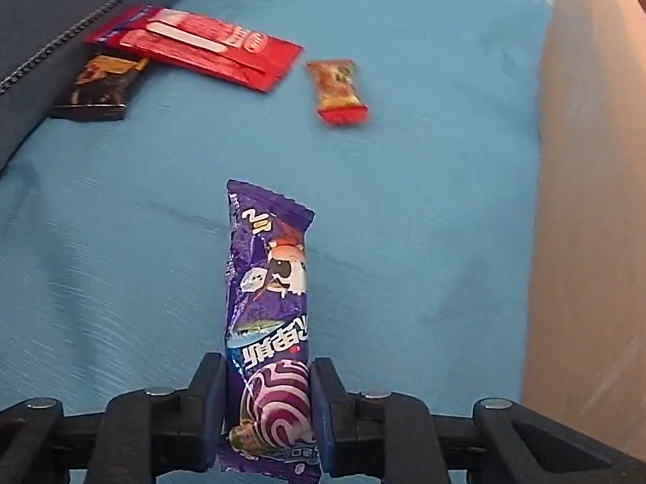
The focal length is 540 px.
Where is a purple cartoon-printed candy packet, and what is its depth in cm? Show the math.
Position in the image: (268, 379)
Opposite edges: (225, 344), (307, 344)
Size in pixels = 307 - 225 = 82 px
Real size ≈ 2.0 cm
Depth = focal length × real size / size in pixels = 540 × 2.0 / 82 = 13.2 cm
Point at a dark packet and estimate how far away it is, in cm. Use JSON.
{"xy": [102, 88], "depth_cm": 32.4}
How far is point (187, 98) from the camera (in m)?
0.326
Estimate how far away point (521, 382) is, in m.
0.193
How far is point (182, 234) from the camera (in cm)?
24.9
